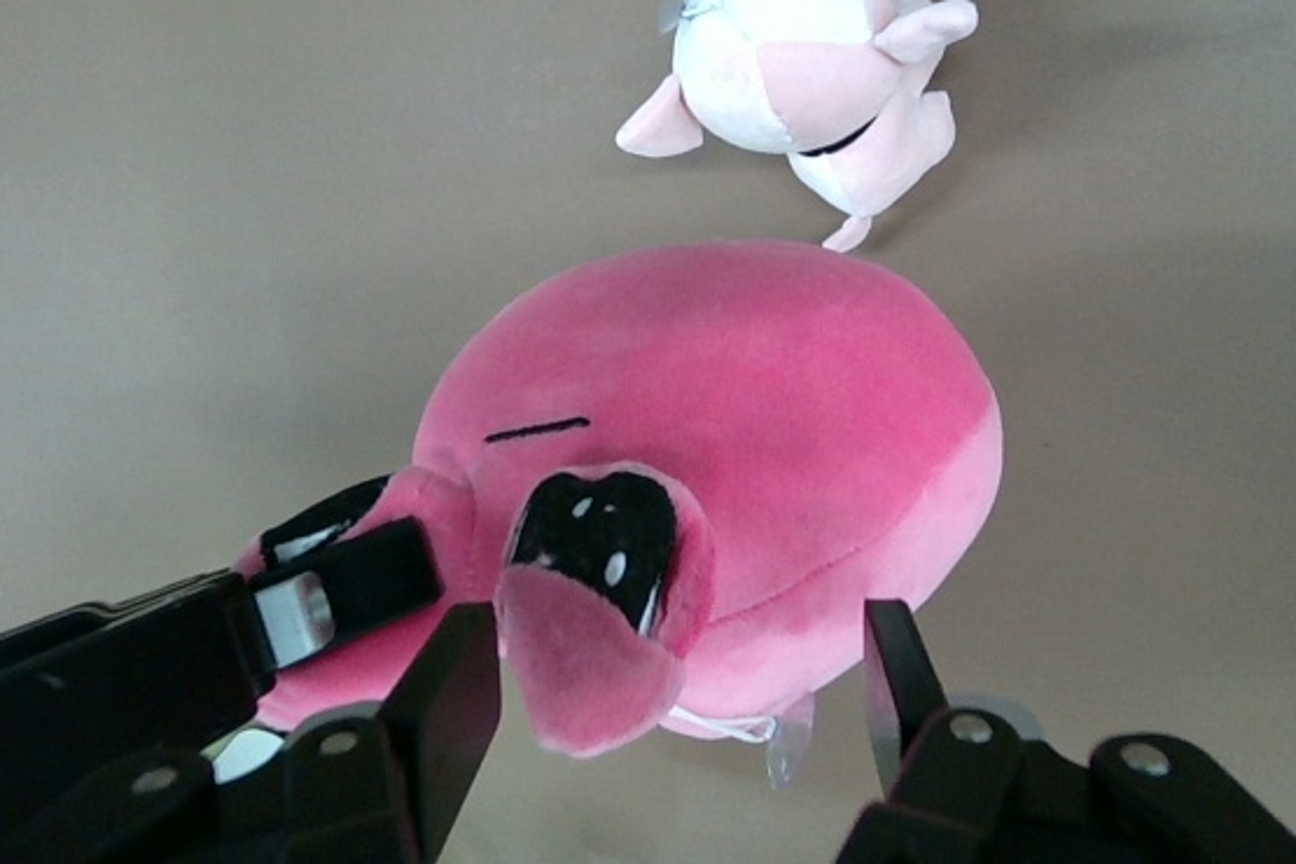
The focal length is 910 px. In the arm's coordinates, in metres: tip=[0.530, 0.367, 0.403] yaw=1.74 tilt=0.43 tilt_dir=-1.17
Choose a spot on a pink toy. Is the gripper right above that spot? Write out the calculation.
Pink toy: at (694, 449)
Where the gripper would land: (775, 527)
Error right in the picture ≈ -0.020 m
Error up in the picture ≈ 0.017 m
Picture right, in the arm's axes = (cos(yaw), sin(yaw)) = (cos(1.74), sin(1.74)) = (-0.168, 0.986)
Picture up, in the arm's axes = (-sin(yaw), cos(yaw)) = (-0.986, -0.168)
Move = error right × picture right + error up × picture up = -0.020 × (-0.168, 0.986) + 0.017 × (-0.986, -0.168) = (-0.013, -0.023) m
Goal = tip + move = (0.530, 0.367) + (-0.013, -0.023) = (0.517, 0.344) m
Distance to move = √((-0.013)² + (-0.023)²) = 0.026 m
Lined up (within 0.02 m)? 0.026 ≥ 0.02, so no
